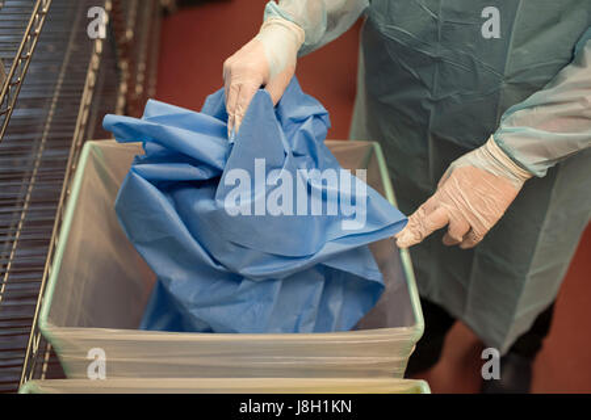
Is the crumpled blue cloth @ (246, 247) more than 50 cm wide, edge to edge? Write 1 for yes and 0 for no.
0
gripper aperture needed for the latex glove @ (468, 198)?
8.8 cm
